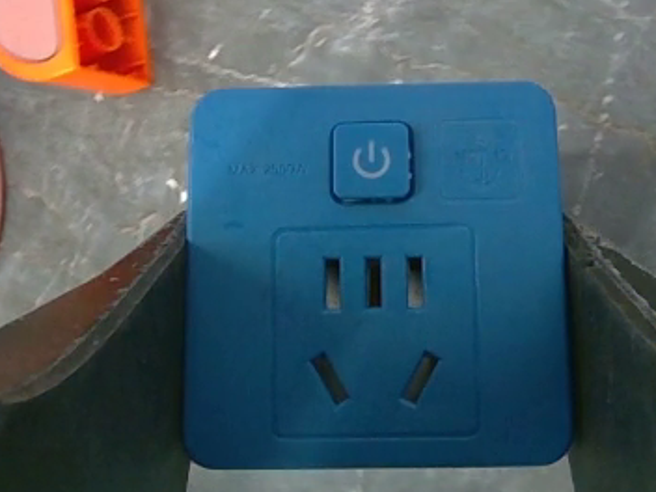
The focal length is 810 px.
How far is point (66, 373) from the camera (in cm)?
7.9
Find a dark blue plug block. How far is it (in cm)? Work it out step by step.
Position in the image: (379, 319)
Edges: (372, 86), (378, 465)
Apparent size = √((378 − 372)² + (465 − 86)²) = 379 px
Real size ≈ 5.6 cm
Depth = focal length × real size / apparent size = 810 × 5.6 / 379 = 12.0 cm
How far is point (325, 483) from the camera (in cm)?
21.2
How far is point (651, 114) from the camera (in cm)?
18.7
